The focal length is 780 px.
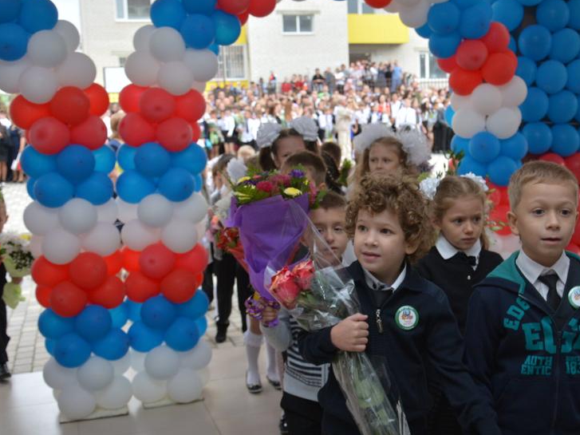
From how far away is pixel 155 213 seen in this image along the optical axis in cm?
483

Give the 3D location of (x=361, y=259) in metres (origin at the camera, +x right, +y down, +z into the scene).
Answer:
(0.23, 0.14, 2.50)

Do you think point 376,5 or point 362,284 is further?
point 376,5

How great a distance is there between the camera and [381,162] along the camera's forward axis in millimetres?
4457

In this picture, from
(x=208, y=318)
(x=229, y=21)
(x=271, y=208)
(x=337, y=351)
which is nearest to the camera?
(x=337, y=351)

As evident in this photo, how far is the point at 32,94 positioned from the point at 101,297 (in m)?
1.27

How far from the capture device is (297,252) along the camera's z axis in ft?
9.92

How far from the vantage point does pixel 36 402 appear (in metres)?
5.37

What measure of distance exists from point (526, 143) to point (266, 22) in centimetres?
2596

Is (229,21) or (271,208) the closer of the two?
(271,208)

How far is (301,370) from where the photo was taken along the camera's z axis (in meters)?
3.04

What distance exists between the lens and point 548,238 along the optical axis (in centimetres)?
229

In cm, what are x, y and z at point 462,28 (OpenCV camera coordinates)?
(122, -134, 542)

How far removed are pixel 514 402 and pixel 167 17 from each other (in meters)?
3.30

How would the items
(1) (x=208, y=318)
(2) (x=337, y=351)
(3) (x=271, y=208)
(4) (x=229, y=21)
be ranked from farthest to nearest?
(1) (x=208, y=318) → (4) (x=229, y=21) → (3) (x=271, y=208) → (2) (x=337, y=351)

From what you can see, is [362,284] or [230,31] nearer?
[362,284]

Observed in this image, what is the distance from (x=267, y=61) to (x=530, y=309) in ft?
95.7

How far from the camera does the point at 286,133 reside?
511 centimetres

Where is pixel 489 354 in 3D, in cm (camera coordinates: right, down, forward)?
(61, 42, 233)

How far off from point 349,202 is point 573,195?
740 millimetres

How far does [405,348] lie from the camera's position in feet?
7.90

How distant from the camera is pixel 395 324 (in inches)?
94.6

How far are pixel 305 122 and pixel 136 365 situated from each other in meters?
2.02
